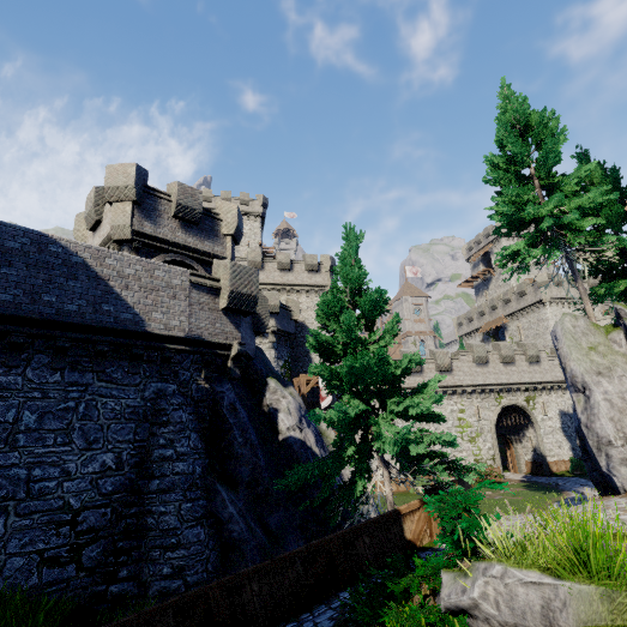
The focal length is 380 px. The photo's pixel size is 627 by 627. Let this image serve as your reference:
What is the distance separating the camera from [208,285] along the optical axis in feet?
47.5

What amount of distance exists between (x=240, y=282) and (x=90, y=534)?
9.05m

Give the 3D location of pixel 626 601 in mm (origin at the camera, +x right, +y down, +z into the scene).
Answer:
(3106, 2855, 3558)

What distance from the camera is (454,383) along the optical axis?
34.1 m

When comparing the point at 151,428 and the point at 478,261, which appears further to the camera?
the point at 478,261

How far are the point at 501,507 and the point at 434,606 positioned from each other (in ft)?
67.0

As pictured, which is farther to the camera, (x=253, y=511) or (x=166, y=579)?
(x=253, y=511)

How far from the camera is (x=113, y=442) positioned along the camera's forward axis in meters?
11.4

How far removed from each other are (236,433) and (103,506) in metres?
4.26

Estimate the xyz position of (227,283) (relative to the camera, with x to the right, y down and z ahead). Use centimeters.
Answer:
(-320, -109, 1459)

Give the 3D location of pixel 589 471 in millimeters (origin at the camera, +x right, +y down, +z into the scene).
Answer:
(9185, 5273, 12170)

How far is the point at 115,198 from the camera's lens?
17.8 meters

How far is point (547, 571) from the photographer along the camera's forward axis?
13.9 ft

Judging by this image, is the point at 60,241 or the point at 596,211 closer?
the point at 60,241

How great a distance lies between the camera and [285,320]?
35.9 metres

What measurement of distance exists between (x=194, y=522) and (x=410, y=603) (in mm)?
7665

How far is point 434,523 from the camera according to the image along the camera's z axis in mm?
10114

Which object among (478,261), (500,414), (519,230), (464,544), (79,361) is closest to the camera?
(464,544)

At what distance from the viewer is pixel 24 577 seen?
9.32 meters

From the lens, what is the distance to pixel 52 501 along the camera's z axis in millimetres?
10089

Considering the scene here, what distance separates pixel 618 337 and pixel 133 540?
17.1m

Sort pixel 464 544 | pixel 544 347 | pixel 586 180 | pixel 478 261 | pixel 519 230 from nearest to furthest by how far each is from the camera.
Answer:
1. pixel 464 544
2. pixel 519 230
3. pixel 586 180
4. pixel 544 347
5. pixel 478 261

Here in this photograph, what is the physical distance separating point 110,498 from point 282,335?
24.6 metres
